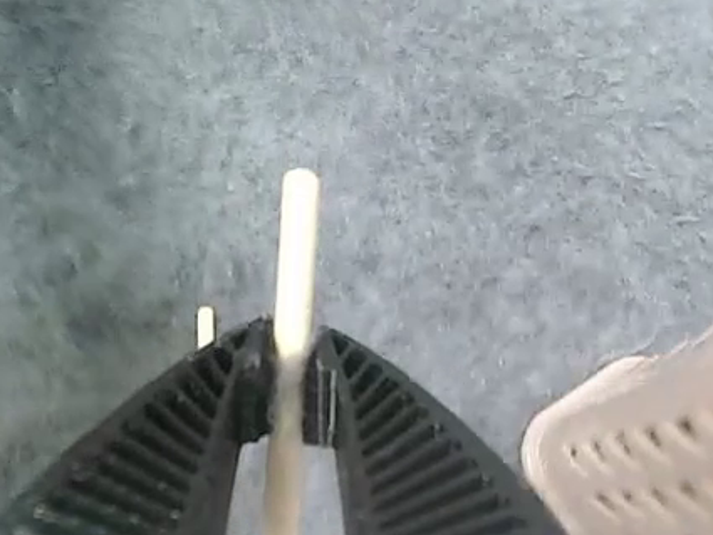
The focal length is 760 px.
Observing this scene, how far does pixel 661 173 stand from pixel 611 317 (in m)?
0.073

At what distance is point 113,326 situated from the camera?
10.36 inches

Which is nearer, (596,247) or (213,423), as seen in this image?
(213,423)

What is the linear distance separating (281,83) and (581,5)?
151 millimetres

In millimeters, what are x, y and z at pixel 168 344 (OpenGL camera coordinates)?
(-65, -27, -265)

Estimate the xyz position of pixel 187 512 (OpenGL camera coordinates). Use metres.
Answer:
(-0.020, -0.029, -0.091)

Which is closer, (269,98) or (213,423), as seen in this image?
(213,423)

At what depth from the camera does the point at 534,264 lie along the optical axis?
0.994 feet

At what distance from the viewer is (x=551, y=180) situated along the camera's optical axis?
1.044 feet

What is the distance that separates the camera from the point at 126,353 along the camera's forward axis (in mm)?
261

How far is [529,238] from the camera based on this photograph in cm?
30.7

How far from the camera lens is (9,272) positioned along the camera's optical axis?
0.262m

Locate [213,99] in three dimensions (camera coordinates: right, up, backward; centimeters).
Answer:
(-5.8, 6.8, -30.1)

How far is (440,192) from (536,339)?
0.068 meters

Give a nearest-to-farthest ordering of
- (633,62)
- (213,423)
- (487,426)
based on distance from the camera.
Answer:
(213,423) → (487,426) → (633,62)

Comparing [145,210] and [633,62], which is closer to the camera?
[145,210]

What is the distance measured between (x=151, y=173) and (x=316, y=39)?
94mm

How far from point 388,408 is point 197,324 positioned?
6.59 inches

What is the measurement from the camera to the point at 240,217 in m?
0.286

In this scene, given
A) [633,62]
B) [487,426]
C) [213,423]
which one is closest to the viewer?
[213,423]

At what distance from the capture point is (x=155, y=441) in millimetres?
100

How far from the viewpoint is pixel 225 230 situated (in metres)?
0.283
